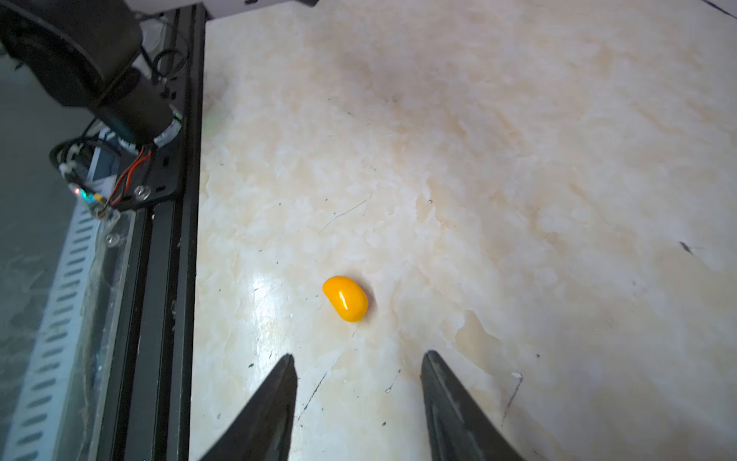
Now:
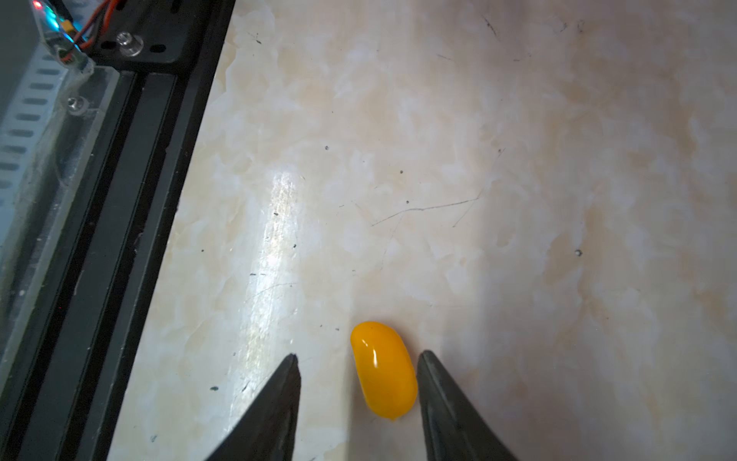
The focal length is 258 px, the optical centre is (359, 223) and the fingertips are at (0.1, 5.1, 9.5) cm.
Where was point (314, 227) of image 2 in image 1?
[286, 248]
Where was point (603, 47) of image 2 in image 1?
[408, 104]
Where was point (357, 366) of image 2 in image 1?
[332, 303]
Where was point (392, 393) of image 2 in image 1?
[353, 303]
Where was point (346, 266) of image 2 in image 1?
[311, 260]
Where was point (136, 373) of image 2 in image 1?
[195, 381]
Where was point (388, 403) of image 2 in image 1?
[354, 312]
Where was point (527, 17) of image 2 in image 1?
[366, 103]
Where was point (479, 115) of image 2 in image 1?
[358, 156]
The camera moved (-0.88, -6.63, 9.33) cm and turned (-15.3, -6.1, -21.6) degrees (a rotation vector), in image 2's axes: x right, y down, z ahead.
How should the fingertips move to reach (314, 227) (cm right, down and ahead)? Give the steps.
Same point in image 1: (286, 248)
Lens distortion: small
Without the rotation = (286, 248) rotated by (15.3, 6.1, 21.6) degrees = (322, 157)
Disparity in y = 157 − 227 = -70 px
Pixels from centre = 157 − 223 = -66 px
Depth = (focal length × move down − pixels from centre × move ahead) ÷ disparity = (258 × (-6.63) − (-66) × 9.33) ÷ (-70) = (-1710.54 − (-615.78)) ÷ (-70) = -1094.76 ÷ (-70) = 15.6 cm
Right of the camera = (x − centre x) × depth ÷ focal length = (314 − 359) × 15.6 ÷ 258 = -2.7 cm
Down from the camera = (y − centre y) × depth ÷ focal length = (227 − 223) × 15.6 ÷ 258 = 0.2 cm
Offset = (right, down, depth) − fingertips = (-2.7, 0.2, 15.6) − (0.1, 5.1, 9.5) = (-2.8, -4.9, 6.1) cm
Would closing now pinch that exact spot? no
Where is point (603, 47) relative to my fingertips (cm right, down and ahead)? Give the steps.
Same point in image 1: (408, 104)
Lens distortion: small, but non-square pixels can throw off triangulation
Depth ≈ 16.7 cm
Right of the camera ≈ 15.8 cm
Down from the camera ≈ -10.6 cm
Offset = (right, down, depth) − fingertips = (15.8, -10.6, 16.7) − (0.1, 5.1, 9.5) = (15.7, -15.7, 7.2) cm
Would closing now pinch that exact spot? no
